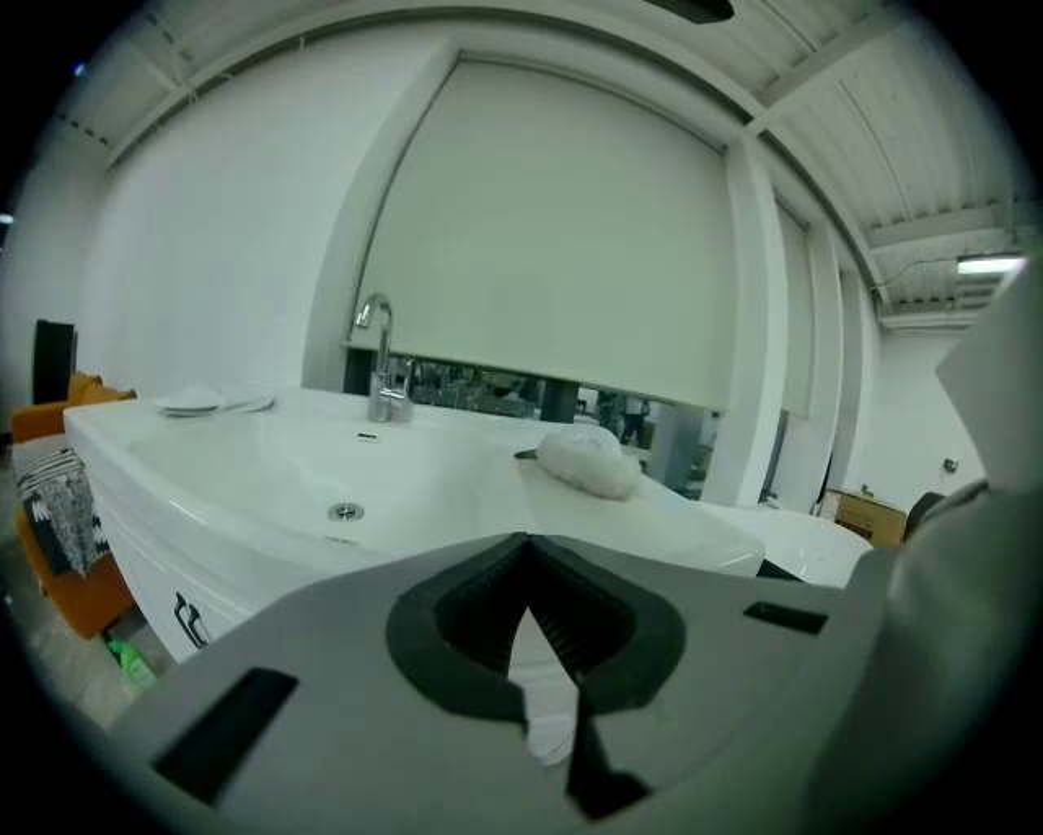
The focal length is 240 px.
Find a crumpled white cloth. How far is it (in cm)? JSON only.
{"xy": [589, 462], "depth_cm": 35.0}
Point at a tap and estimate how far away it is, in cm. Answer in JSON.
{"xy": [380, 351], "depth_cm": 48.2}
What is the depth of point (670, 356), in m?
0.868
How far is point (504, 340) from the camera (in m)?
0.766
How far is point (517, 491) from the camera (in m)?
0.328
